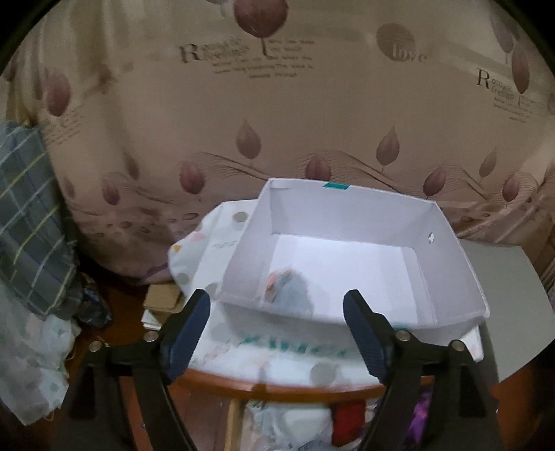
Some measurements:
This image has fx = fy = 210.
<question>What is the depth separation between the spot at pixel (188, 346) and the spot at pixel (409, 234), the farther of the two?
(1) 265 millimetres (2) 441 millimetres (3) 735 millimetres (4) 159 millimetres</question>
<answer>(1) 265 millimetres</answer>
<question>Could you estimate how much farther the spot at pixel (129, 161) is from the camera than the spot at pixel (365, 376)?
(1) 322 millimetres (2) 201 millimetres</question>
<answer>(2) 201 millimetres</answer>
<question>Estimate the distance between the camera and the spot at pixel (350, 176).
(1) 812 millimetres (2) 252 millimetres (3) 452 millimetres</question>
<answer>(3) 452 millimetres</answer>
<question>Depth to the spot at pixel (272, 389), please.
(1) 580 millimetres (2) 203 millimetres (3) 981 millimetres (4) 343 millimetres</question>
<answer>(2) 203 millimetres</answer>
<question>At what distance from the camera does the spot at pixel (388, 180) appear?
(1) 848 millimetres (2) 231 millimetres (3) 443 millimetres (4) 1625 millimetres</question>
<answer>(3) 443 millimetres</answer>
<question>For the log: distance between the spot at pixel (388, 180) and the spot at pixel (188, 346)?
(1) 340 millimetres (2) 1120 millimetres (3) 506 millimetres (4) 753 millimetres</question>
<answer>(3) 506 millimetres</answer>
